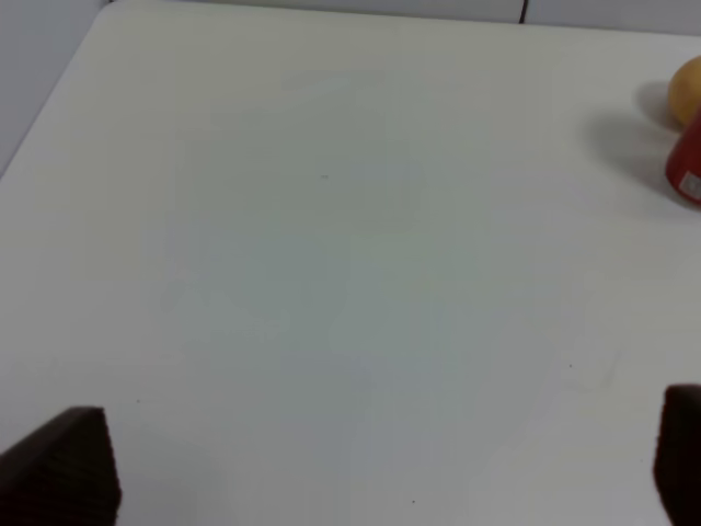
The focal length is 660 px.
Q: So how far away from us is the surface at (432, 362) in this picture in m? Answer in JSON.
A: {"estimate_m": 0.397}
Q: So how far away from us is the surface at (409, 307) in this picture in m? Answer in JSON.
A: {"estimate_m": 0.422}
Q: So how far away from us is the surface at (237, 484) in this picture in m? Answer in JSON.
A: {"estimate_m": 0.346}
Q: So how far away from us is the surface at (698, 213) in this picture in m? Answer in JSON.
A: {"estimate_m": 0.486}
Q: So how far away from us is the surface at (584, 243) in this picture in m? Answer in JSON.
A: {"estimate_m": 0.463}
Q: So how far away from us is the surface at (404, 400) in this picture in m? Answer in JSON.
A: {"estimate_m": 0.380}
